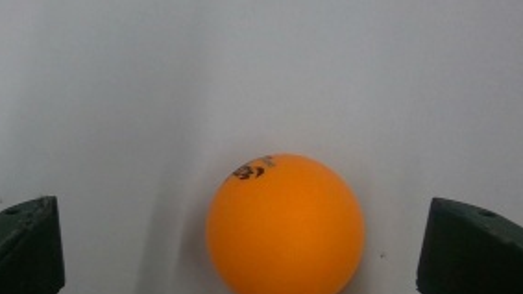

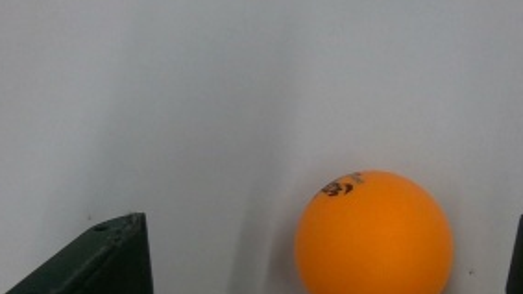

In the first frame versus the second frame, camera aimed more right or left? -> Right.
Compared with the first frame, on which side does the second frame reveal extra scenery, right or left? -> Left.
